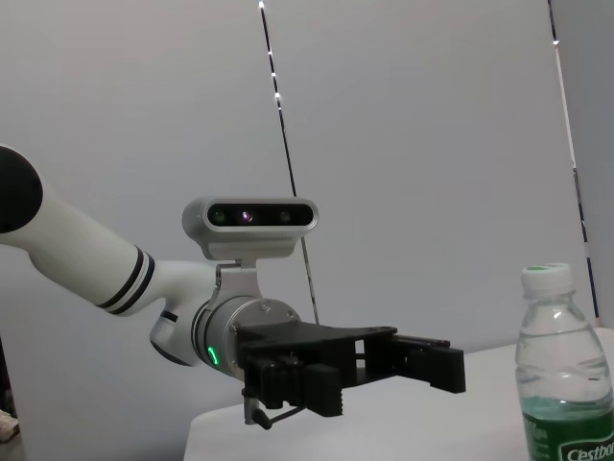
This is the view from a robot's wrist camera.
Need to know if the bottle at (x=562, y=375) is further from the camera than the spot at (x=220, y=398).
no
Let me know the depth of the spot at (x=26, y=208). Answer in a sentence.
The spot at (x=26, y=208) is at a depth of 44.1 cm.
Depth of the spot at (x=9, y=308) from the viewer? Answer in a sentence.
As far as I can tell, the spot at (x=9, y=308) is 78.6 cm from the camera.
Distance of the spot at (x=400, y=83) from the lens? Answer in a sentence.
The camera is separated from the spot at (x=400, y=83) by 82.7 cm.
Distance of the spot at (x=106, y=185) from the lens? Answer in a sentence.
Measured from the camera, the spot at (x=106, y=185) is 79.6 cm away.
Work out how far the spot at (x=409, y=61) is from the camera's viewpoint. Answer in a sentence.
The spot at (x=409, y=61) sits 82.6 cm from the camera.
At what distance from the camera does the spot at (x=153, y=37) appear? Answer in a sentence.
The spot at (x=153, y=37) has a depth from the camera of 79.1 cm.
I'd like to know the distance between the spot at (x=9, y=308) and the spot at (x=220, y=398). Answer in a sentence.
The real-world distance between the spot at (x=9, y=308) and the spot at (x=220, y=398) is approximately 30.8 cm.
